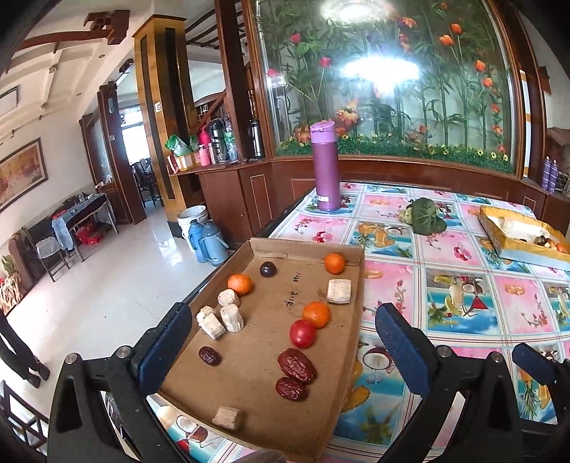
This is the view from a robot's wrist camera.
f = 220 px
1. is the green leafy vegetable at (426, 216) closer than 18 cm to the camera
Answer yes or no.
No
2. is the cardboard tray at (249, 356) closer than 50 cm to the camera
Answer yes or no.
Yes
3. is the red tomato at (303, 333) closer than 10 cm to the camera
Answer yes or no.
No
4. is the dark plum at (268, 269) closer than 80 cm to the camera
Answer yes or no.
Yes
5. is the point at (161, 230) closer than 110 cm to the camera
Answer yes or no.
No
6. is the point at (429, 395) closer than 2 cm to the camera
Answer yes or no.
No
